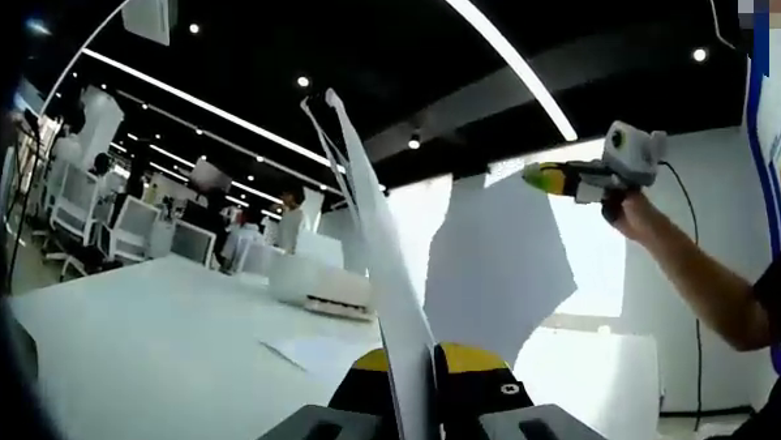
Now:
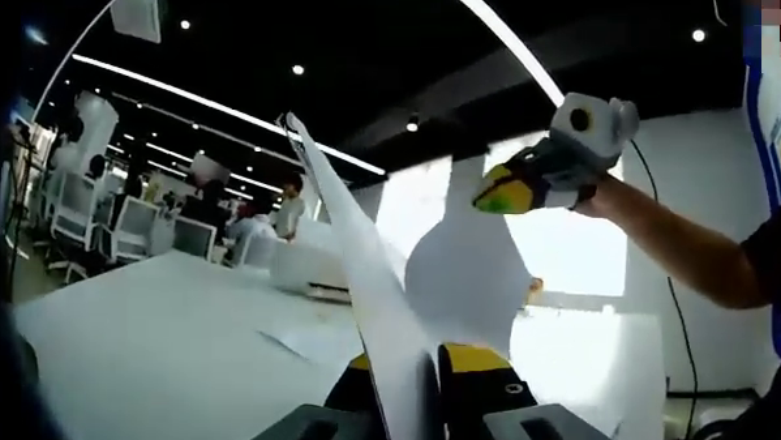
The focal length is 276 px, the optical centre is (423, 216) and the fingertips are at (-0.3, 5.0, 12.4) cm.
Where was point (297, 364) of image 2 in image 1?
[295, 374]
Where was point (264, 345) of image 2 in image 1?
[262, 353]
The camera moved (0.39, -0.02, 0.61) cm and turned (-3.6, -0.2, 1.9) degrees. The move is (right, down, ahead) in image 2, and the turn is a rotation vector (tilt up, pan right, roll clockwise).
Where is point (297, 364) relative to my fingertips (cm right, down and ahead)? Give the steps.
Same point in image 1: (295, 374)
Lens distortion: too large to triangulate
Depth by eye ~ 24.2 cm
Right of the camera ~ -13.5 cm
Down from the camera ~ 15.9 cm
Offset = (right, down, depth) - fingertips = (-13.5, 15.9, 24.2) - (-0.3, 5.0, 12.4) = (-13.2, 10.9, 11.8) cm
Between the fingers? no
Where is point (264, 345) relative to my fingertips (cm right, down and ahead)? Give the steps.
Same point in image 1: (262, 353)
Lens distortion: too large to triangulate
Depth by eye ~ 26.5 cm
Right of the camera ~ -19.3 cm
Down from the camera ~ 15.6 cm
Offset = (right, down, depth) - fingertips = (-19.3, 15.6, 26.5) - (-0.3, 5.0, 12.4) = (-19.0, 10.6, 14.1) cm
Between the fingers? no
